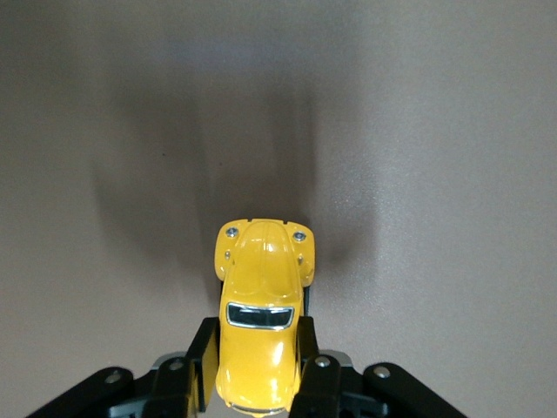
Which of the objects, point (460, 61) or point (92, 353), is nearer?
point (460, 61)

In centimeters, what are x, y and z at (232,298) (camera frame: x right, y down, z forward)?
(-1.9, 3.5, 13.6)

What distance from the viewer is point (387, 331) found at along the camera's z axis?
0.589ft

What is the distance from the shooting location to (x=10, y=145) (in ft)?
0.56

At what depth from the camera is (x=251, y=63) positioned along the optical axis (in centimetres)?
15.6

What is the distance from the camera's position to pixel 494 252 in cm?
16.7

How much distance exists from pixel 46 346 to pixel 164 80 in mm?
167

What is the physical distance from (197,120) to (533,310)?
0.20 m

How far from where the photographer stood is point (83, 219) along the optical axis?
0.583 feet

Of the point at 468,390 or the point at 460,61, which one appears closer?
the point at 460,61

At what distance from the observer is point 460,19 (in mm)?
147

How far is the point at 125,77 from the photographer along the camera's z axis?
0.16 m

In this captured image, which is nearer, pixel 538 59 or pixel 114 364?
pixel 538 59

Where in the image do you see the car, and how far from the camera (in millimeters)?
(258, 326), 133 millimeters

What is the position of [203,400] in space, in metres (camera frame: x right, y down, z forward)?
(-0.028, 0.070, 0.123)

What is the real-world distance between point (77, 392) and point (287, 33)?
159mm

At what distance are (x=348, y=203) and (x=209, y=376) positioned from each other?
9.9 centimetres

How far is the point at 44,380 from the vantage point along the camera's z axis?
0.658 ft
